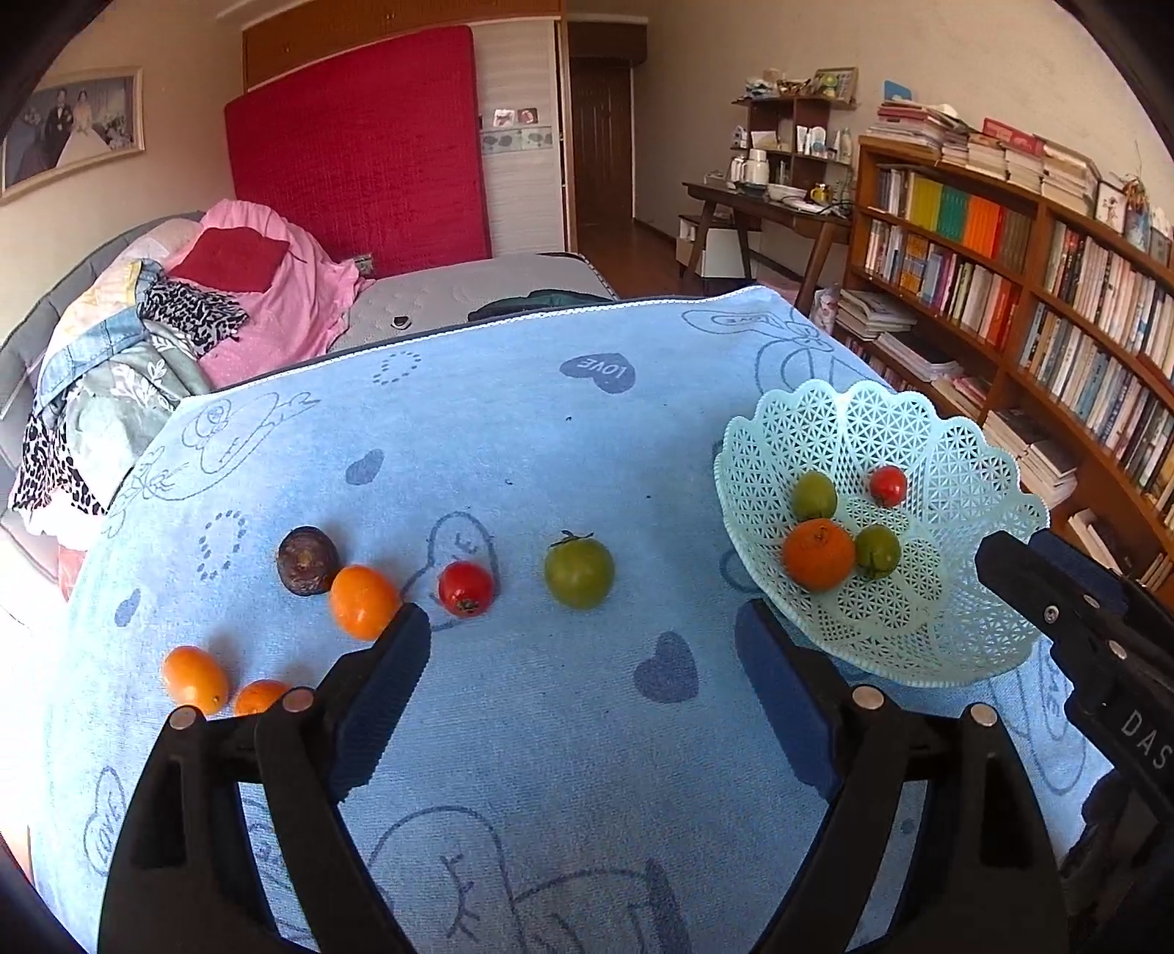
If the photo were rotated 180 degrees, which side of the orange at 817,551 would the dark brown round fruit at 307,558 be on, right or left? Right.
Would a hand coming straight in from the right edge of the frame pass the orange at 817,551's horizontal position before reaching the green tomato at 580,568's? Yes.
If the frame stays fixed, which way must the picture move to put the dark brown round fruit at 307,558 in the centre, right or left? Right.
